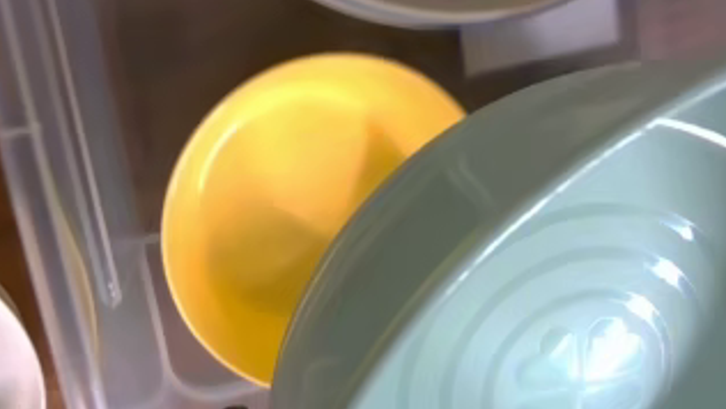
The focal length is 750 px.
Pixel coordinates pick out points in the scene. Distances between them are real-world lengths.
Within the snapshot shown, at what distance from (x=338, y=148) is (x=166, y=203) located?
0.07 metres

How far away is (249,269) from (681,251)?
19.7 cm

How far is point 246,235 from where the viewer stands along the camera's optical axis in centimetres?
29.5

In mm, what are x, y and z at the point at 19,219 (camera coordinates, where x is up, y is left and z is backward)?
(-6, 135, -279)

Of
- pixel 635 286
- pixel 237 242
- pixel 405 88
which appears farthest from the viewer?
pixel 237 242

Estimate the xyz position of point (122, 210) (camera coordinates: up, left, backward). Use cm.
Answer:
(-0.2, 9.6, -29.0)

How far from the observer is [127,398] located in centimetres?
30.6

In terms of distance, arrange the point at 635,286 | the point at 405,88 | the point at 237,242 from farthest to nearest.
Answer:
the point at 237,242, the point at 405,88, the point at 635,286

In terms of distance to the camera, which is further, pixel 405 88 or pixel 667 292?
pixel 405 88

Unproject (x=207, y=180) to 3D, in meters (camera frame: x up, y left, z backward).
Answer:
(0.009, 0.060, -0.284)

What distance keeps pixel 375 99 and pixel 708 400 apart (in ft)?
0.56

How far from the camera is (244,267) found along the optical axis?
29.6cm

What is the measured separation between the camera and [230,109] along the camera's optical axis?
27.2cm

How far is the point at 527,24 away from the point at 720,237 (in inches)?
8.18

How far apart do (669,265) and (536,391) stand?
30 mm

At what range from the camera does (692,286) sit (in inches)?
5.13

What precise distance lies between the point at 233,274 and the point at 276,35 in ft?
0.32

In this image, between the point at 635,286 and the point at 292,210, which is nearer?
the point at 635,286

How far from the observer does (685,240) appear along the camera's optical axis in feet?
0.41

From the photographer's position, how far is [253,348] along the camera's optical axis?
0.28 m

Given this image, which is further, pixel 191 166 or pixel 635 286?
pixel 191 166

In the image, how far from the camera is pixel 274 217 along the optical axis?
0.976 feet

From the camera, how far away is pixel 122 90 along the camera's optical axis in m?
0.28
